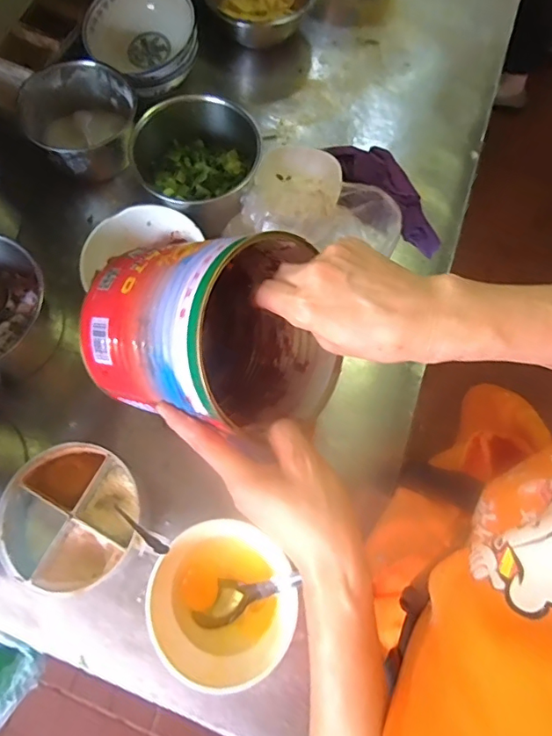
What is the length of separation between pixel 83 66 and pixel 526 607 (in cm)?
72.2

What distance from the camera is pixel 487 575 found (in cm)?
26.7

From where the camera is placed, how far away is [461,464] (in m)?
0.47

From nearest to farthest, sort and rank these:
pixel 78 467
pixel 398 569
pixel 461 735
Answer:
1. pixel 461 735
2. pixel 398 569
3. pixel 78 467

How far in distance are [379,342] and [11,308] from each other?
19.32 inches

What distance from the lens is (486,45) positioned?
0.75 meters

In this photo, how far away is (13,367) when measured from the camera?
0.57 m

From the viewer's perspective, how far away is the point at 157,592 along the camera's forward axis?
505mm

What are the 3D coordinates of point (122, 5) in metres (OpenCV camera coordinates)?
(-0.217, -0.512, 0.641)

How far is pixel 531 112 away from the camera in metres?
1.59

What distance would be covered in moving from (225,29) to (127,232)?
386 millimetres

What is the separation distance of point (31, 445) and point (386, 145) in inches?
23.90

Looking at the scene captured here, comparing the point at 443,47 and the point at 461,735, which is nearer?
the point at 461,735

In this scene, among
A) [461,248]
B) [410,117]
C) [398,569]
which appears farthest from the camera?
[461,248]

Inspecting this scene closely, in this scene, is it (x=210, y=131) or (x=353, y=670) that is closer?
(x=353, y=670)

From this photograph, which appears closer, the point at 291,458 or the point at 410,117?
the point at 291,458

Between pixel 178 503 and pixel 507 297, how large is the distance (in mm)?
416

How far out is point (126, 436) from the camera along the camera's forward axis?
596 millimetres

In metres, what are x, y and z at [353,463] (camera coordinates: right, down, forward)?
(0.087, 0.103, 0.598)

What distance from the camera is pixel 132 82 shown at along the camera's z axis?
62.7cm

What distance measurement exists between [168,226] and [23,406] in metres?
0.29

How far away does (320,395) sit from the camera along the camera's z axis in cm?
42.5

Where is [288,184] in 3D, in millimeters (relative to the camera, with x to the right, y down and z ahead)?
(17, -256, 669)
